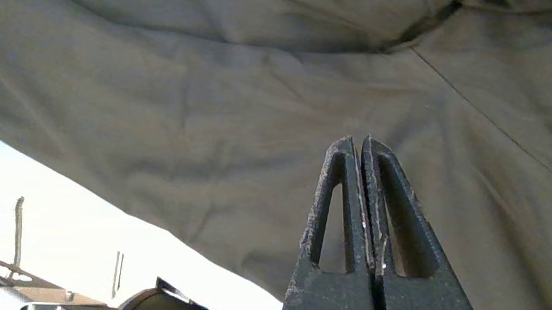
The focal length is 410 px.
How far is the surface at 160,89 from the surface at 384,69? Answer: 0.148 meters.
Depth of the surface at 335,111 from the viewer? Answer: 0.204 meters.
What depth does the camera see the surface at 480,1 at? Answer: 0.172 meters.
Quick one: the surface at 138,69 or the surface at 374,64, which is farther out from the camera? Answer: The surface at 138,69.
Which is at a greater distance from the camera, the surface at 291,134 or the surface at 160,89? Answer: The surface at 160,89.
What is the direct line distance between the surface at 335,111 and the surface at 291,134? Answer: 0.029 meters.
